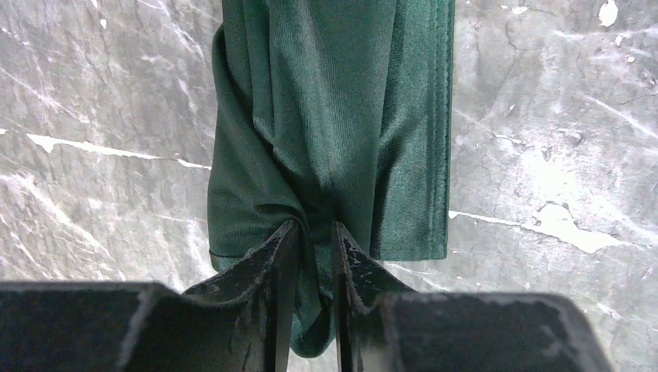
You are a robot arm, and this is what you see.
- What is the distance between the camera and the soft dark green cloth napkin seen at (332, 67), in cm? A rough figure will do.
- Depth: 14 centimetres.
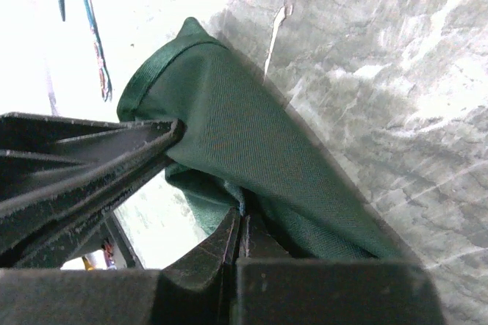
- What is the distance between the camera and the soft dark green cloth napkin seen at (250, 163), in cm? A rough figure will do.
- Depth: 12 centimetres.
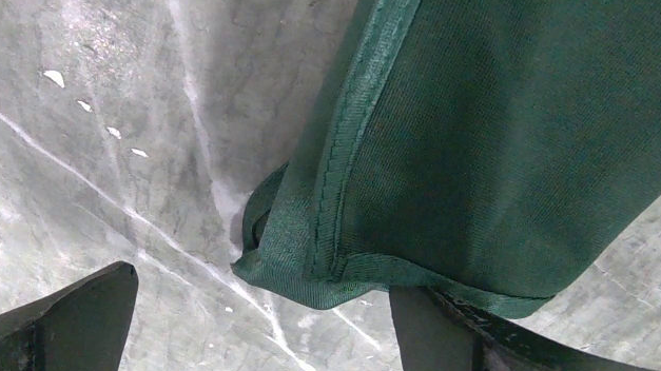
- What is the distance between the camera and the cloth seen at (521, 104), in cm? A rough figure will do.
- Depth: 10 centimetres.
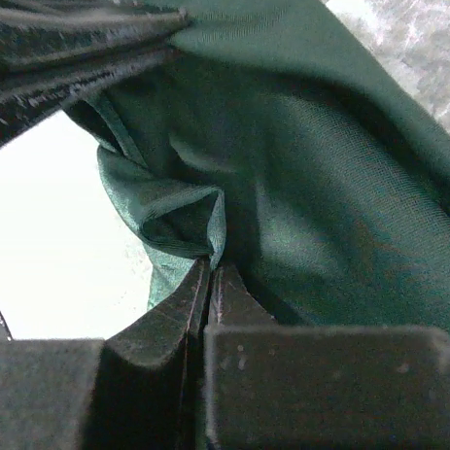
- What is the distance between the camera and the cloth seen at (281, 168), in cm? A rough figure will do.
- Depth: 13 centimetres.
